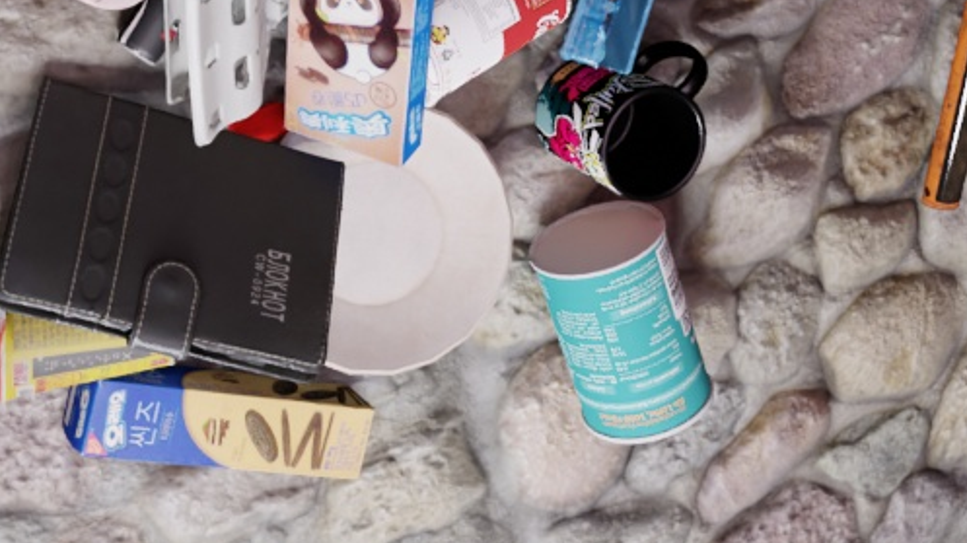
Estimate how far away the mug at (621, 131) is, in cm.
125.6
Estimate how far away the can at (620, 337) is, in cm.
129.5
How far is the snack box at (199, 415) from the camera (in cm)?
121.9
